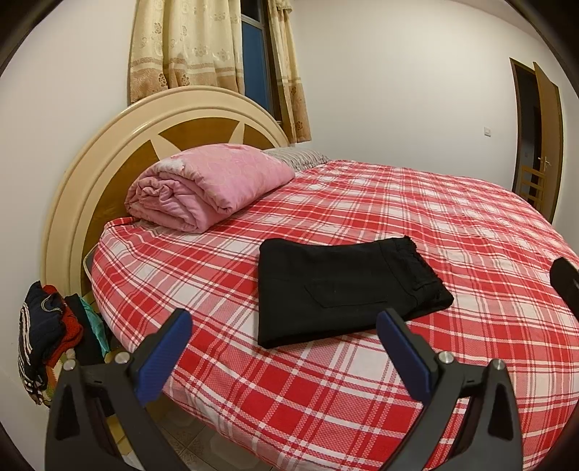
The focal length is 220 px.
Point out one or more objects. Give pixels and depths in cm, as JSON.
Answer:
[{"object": "round headboard", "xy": [163, 120], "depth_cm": 77.0}, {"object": "striped pillow", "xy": [300, 157], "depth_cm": 121.0}, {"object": "rolled pink quilt", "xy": [206, 190], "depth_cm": 54.0}, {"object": "red plaid bed", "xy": [470, 225], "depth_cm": 52.4}]

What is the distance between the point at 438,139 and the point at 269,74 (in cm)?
167.7

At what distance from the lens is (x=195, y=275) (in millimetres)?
424

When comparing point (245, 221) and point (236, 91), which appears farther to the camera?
point (236, 91)

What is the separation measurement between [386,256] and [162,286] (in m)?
0.44

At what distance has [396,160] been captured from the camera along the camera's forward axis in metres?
1.75

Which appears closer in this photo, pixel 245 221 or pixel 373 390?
pixel 373 390

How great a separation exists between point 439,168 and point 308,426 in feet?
7.59

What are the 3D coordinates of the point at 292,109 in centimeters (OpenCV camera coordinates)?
(8.1, -118.4, 164.3)

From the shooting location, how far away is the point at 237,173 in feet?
2.02

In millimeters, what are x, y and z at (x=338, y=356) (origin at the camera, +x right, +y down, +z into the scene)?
(72, 140, 256)

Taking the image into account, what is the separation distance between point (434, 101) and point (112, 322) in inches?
102.99

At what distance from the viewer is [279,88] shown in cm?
153.0

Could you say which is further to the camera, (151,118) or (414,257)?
(151,118)

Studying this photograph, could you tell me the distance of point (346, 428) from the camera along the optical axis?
17.9 cm

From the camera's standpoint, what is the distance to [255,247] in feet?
1.62

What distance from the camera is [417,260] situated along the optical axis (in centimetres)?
34.4

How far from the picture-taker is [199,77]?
35.22 inches
